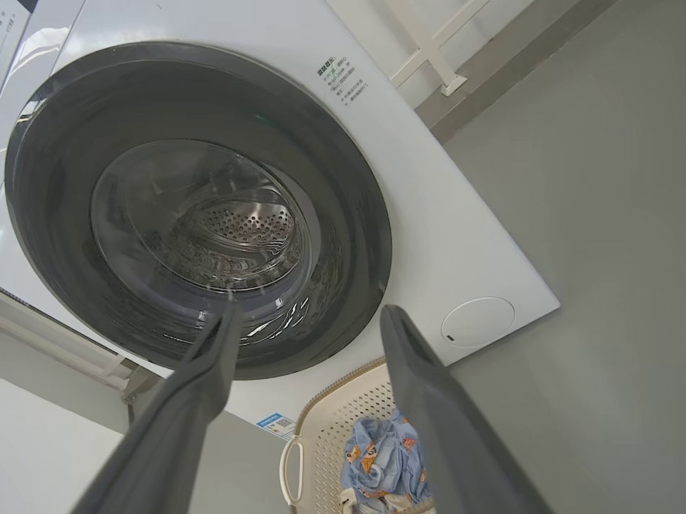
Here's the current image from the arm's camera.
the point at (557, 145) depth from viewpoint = 81 cm
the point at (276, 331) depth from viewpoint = 52 cm
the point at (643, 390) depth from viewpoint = 44 cm
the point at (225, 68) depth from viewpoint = 30 cm
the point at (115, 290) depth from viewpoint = 48 cm
